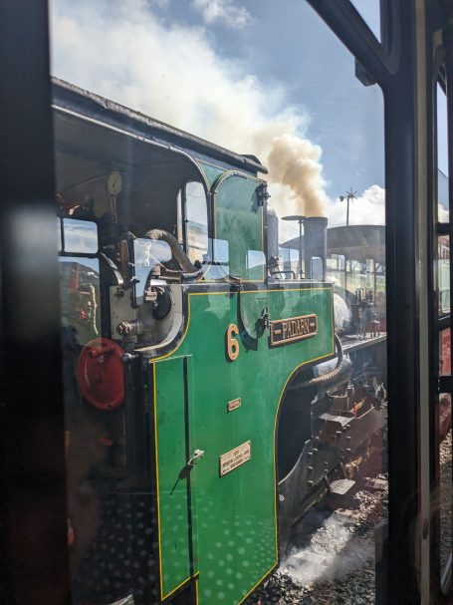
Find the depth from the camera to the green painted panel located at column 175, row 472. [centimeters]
The depth of the green painted panel located at column 175, row 472 is 332.4 centimeters.
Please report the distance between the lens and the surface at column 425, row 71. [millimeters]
Measured from the camera, the surface at column 425, row 71 is 3260 millimeters away.
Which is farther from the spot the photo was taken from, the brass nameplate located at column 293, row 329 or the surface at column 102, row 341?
Looking at the brass nameplate located at column 293, row 329 and the surface at column 102, row 341, the one further back is the brass nameplate located at column 293, row 329.
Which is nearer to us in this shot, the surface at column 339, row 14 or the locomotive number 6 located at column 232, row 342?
The nearer to the camera, of the surface at column 339, row 14 and the locomotive number 6 located at column 232, row 342, is the surface at column 339, row 14.
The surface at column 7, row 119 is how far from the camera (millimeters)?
Measured from the camera, the surface at column 7, row 119 is 1828 millimeters away.
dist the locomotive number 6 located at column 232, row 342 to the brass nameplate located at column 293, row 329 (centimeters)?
The segment joining the locomotive number 6 located at column 232, row 342 and the brass nameplate located at column 293, row 329 has a length of 63.8 centimeters.
